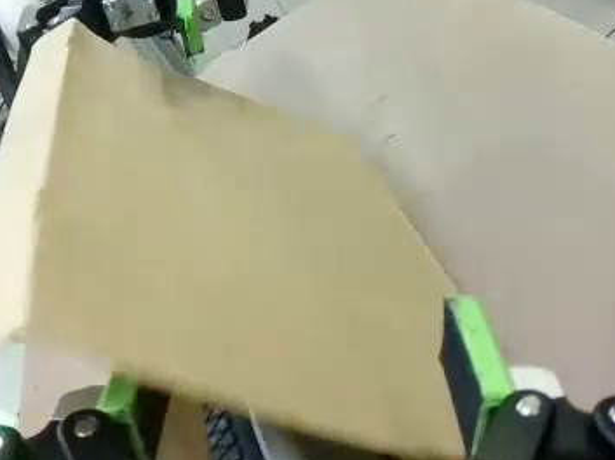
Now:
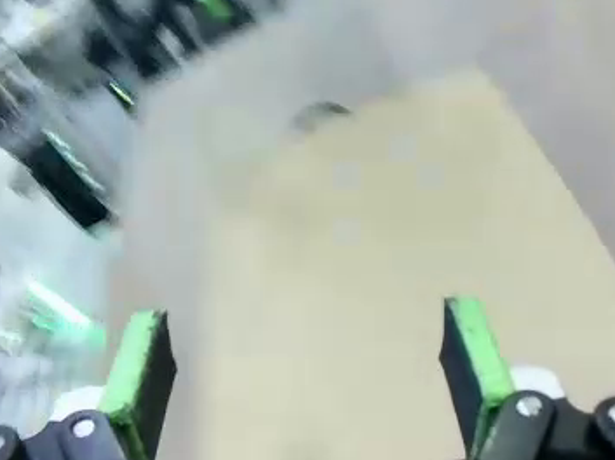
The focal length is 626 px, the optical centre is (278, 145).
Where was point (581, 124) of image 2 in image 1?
[473, 172]
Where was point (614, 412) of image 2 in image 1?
on the gripper
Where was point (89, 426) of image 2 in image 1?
on the gripper
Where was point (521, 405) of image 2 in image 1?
on the gripper
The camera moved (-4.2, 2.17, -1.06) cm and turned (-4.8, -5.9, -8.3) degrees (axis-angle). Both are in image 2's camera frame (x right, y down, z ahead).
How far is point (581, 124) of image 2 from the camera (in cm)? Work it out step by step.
In image 1: (473, 172)
Lens distortion: too large to triangulate
Depth ≈ 41.9 cm
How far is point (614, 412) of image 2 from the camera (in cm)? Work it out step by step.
In image 1: it moves with the camera, so can't triangulate
Depth ≈ 9.1 cm
